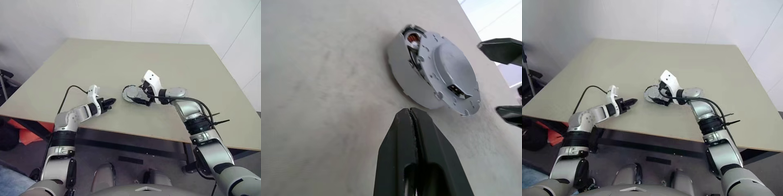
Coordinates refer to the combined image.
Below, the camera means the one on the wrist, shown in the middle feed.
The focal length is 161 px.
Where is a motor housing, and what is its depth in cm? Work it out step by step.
Pixel: (398, 67)
Edge pixels: (395, 37), (476, 111)
Apparent size = sqrt((476 - 395)**2 + (111 - 37)**2) = 110 px
Physical size ~ 11.9 cm
Depth = focal length * physical size / apparent size = 161 * 11.9 / 110 = 17.4 cm
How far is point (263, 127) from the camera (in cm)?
8.9
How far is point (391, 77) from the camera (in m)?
0.177
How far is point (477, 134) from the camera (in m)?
0.238
